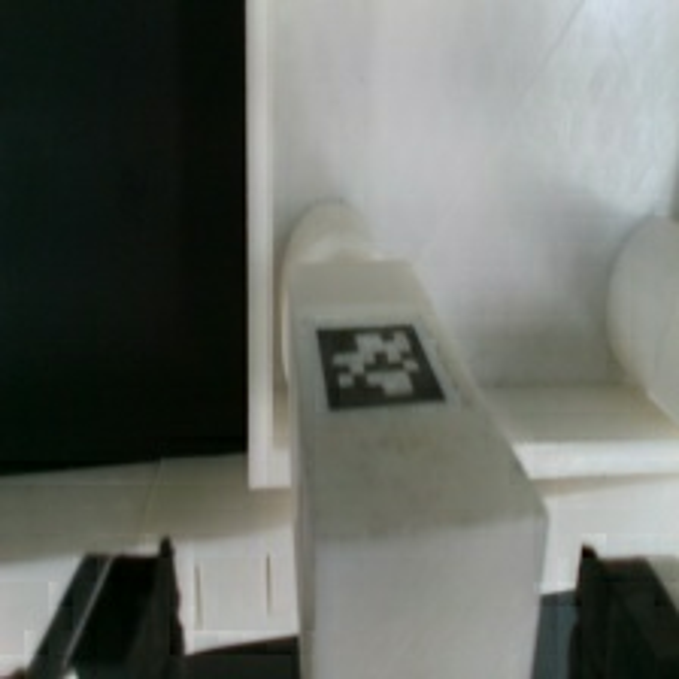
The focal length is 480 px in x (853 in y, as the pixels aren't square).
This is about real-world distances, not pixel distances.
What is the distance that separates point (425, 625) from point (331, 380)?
0.029 meters

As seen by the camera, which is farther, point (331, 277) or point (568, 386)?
point (568, 386)

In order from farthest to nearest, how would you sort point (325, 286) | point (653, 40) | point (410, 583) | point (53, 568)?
point (653, 40) > point (53, 568) > point (325, 286) > point (410, 583)

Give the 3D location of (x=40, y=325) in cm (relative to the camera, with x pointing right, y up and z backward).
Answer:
(-9.4, 0.1, -14.9)

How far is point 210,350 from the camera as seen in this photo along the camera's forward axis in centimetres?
15.8

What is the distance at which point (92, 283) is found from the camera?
0.148 m

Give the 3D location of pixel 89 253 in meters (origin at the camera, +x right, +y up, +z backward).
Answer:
(-0.078, 0.014, -0.147)

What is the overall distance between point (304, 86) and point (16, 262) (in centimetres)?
9.1

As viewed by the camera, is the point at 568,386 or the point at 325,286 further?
the point at 568,386

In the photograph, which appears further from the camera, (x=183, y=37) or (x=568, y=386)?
(x=568, y=386)

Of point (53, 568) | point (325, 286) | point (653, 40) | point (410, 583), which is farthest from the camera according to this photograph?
point (653, 40)

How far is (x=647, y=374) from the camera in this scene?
155 mm

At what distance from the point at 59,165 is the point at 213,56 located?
1.91 inches

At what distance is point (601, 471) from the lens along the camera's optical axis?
155 mm

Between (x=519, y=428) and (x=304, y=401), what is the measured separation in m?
0.100

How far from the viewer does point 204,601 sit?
141 mm

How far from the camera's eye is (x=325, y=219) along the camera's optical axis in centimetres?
14.2

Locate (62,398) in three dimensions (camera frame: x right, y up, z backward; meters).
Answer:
(-0.090, -0.012, -0.154)

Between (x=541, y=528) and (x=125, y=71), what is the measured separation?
12.9 cm

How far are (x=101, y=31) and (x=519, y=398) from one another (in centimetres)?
14.9

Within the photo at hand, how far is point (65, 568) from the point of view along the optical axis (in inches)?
5.26

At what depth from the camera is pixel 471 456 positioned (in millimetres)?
72

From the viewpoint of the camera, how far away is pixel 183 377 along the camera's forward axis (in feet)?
0.519
